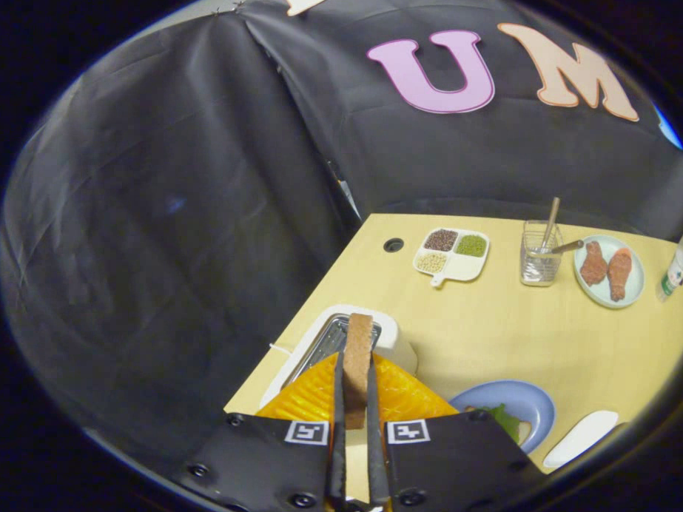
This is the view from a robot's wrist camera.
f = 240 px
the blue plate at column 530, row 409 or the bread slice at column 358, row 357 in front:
The bread slice.
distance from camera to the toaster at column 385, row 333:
249 mm.
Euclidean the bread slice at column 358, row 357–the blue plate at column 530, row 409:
321 mm.
